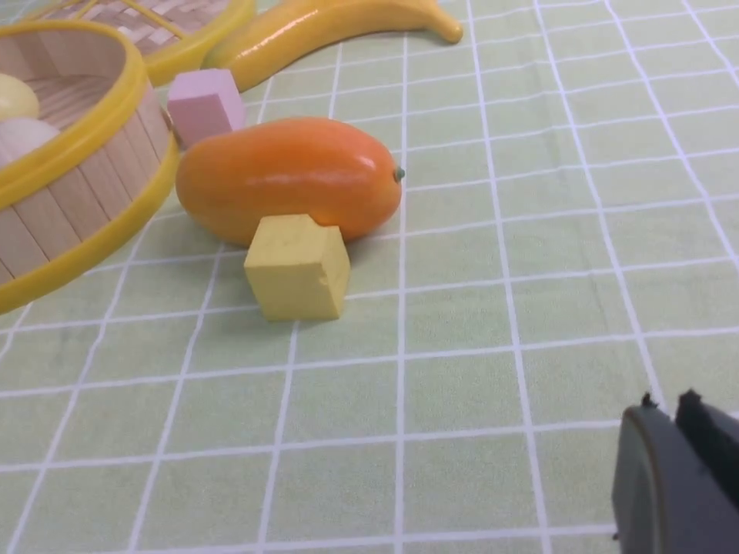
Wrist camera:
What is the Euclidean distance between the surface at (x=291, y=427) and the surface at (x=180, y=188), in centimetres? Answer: Somewhere around 14.9 centimetres.
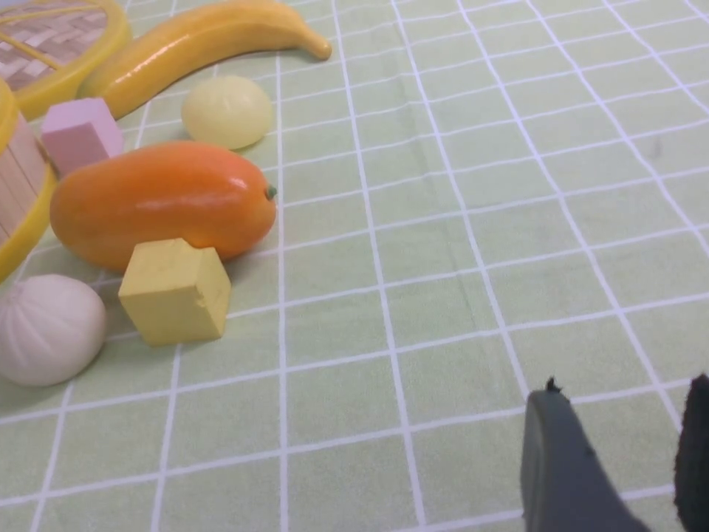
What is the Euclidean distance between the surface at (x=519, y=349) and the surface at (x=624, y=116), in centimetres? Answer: Somewhere around 17.8 centimetres.
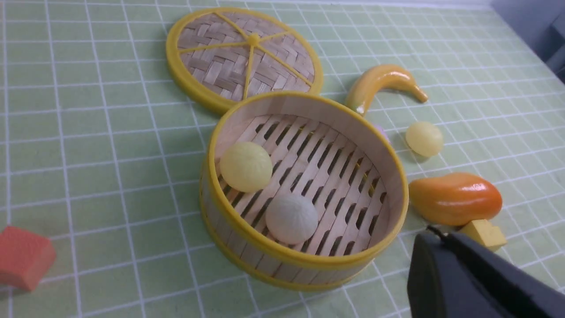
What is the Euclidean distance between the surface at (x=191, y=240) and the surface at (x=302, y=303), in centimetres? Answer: Somewhere around 12.5 centimetres.
